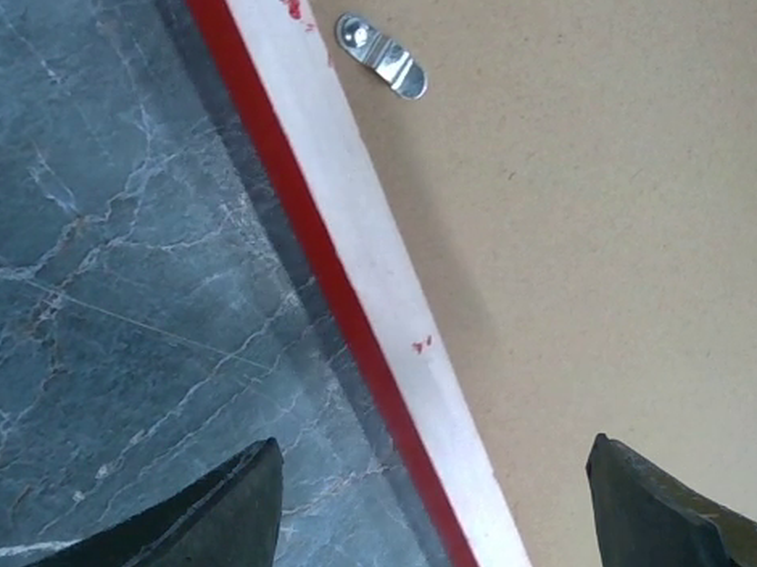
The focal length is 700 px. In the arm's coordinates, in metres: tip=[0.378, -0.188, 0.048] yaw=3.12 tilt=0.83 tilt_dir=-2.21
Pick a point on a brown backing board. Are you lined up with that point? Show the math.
Brown backing board: at (717, 234)
Spot straight below the gripper: (354, 409)
Offset right in the image ≈ 0.124 m
Offset up in the image ≈ 0.043 m
Image right, in the arm's axes = (cos(yaw), sin(yaw)) = (cos(3.12), sin(3.12)) = (-1.000, 0.022)
Image up, in the arm's axes = (-sin(yaw), cos(yaw)) = (-0.022, -1.000)
Move = offset right · image right + offset up · image up = 0.124 · (-1.000, 0.022) + 0.043 · (-0.022, -1.000) = (-0.125, -0.040) m
Goal = tip + move = (0.378, -0.188) + (-0.125, -0.040) = (0.253, -0.228) m
Length of the move = √((-0.125)² + (-0.040)²) = 0.131 m
Lined up (within 0.02 m)? 0.131 ≥ 0.02, so no
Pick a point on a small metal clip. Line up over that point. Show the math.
Small metal clip: at (366, 44)
Spot straight below the gripper: (354, 409)
Offset right in the image ≈ 0.000 m
Offset up in the image ≈ 0.087 m
Image right, in the arm's axes = (cos(yaw), sin(yaw)) = (cos(3.12), sin(3.12)) = (-1.000, 0.022)
Image up, in the arm's axes = (-sin(yaw), cos(yaw)) = (-0.022, -1.000)
Move = offset right · image right + offset up · image up = 0.000 · (-1.000, 0.022) + 0.087 · (-0.022, -1.000) = (-0.002, -0.087) m
Goal = tip + move = (0.378, -0.188) + (-0.002, -0.087) = (0.376, -0.275) m
Length of the move = √((-0.002)² + (-0.087)²) = 0.087 m
Lined up to begin with (within 0.02 m)? 0.087 ≥ 0.02, so no
